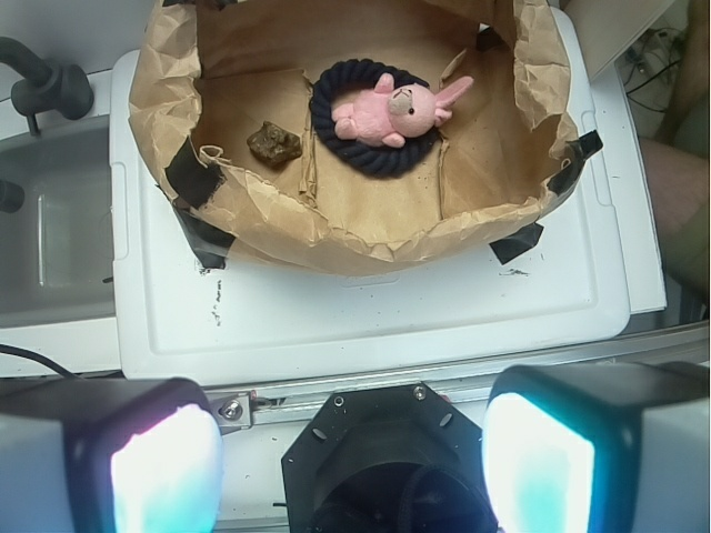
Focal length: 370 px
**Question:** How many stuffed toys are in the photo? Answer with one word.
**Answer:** One

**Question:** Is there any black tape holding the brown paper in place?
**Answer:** Yes, pieces of black tape hold the paper to the white surface.

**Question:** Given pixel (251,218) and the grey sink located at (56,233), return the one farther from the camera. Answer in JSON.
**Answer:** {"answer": "grey sink located at (56,233)"}

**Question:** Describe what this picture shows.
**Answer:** A pink stuffed bunny lies in a dark rope-like ring beside a brown rock-like lump, all inside an open brown paper enclosure on a white surface, with a sink to the left and the gripper's two glowing fingers at the bottom.

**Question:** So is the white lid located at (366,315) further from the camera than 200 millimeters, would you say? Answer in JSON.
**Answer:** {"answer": true}

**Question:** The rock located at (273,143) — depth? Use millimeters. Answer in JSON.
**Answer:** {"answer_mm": 271}

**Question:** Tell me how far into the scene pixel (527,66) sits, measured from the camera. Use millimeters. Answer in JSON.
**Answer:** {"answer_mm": 202}

